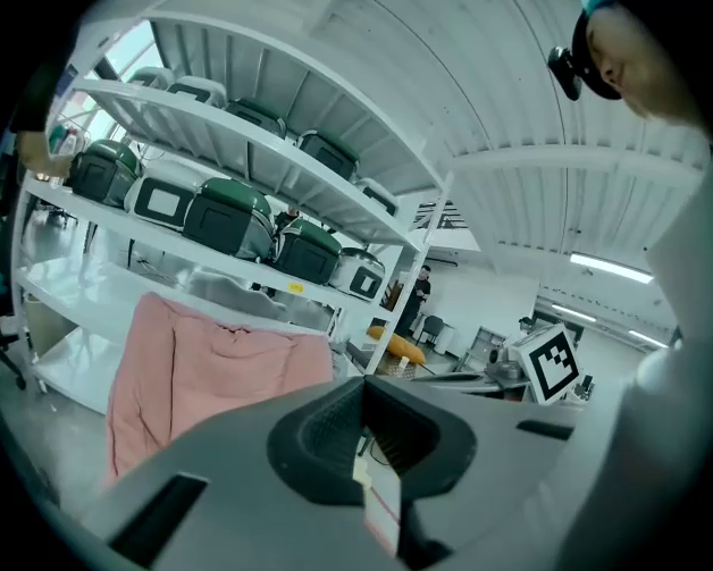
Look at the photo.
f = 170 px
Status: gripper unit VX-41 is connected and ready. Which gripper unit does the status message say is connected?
The status message says gripper unit VX-41 is connected.

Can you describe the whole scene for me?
This is a wide, fisheye view of a bright indoor workspace with a white ceiling and a white metal shelving unit holding rows of green, grey and white cases. A pink piece of fabric hangs at the lower part of the shelves, and the dark jaws of a gripper are in the foreground. A person's face is partly visible at the upper right, and someone in dark clothes stands in the background.

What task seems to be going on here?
Possibly handling the pink fabric with a gripper

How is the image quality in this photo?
The view is brightly lit but strongly curved by a fisheye lens, with dark corners and some softness.

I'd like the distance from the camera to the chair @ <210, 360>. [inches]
About 15.2 inches from the camera.

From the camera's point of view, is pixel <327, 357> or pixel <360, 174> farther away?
Pixel <360, 174> is more distant.

